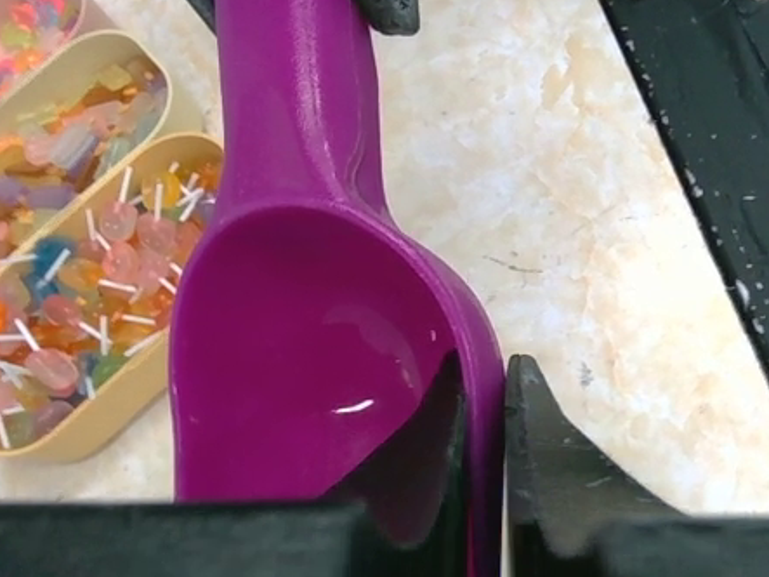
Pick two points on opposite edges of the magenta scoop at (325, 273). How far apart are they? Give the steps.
Real size ≈ 4.7 cm
Edge pixels: (186, 271), (455, 276)
Apparent size = sqrt((455 - 186)^2 + (276 - 271)^2) = 269 px
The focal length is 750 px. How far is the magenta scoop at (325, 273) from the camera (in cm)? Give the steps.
Distance = focal length * real size / apparent size = 750 * 4.7 / 269 = 13.1 cm
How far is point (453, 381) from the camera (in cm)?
12.4
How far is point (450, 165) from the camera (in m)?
0.420
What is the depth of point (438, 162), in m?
0.423
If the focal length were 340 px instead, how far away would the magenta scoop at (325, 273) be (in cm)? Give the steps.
Distance = focal length * real size / apparent size = 340 * 4.7 / 269 = 5.9 cm
